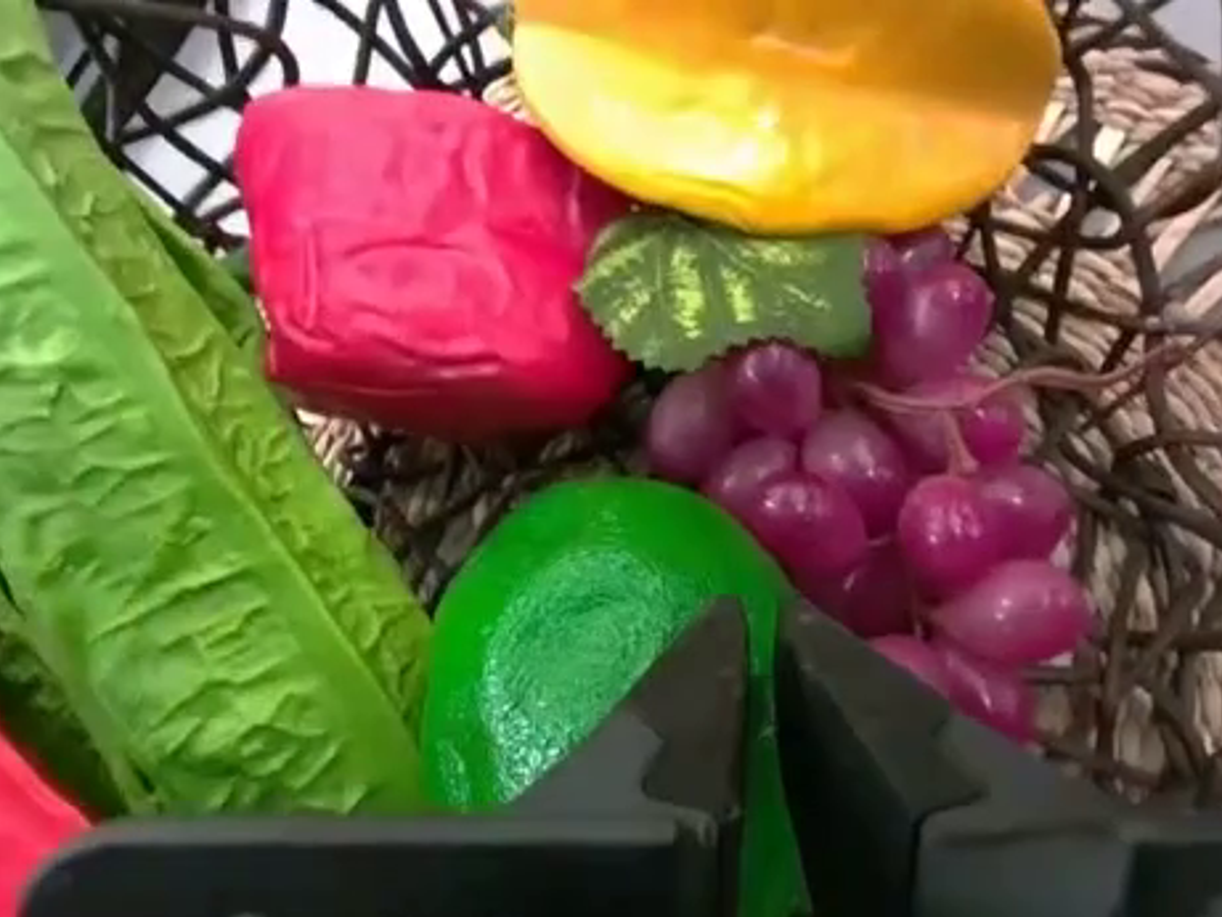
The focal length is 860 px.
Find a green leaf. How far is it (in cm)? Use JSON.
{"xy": [693, 287], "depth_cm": 15.1}
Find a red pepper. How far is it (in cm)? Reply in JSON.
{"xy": [428, 215], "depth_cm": 15.3}
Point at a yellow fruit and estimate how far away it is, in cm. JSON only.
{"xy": [793, 117], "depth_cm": 14.7}
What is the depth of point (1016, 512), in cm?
14.2
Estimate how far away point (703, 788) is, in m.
0.061
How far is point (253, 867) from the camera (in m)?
0.035
